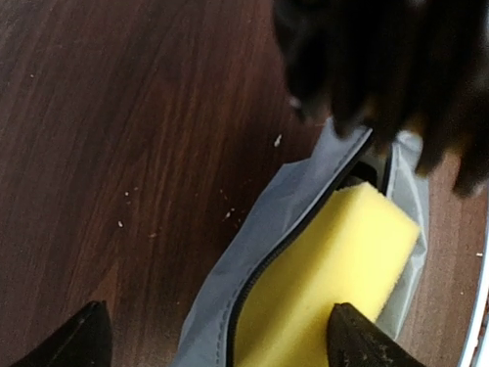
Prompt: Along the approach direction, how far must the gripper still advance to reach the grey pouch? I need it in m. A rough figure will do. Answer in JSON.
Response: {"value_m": 0.04}

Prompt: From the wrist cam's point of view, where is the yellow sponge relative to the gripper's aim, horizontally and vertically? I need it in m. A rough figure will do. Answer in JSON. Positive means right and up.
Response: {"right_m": 0.04, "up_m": 0.02}

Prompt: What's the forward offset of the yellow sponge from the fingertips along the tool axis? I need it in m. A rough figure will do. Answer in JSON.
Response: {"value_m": 0.01}

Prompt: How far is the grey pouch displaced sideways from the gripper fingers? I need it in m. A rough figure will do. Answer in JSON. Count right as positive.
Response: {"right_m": 0.05}

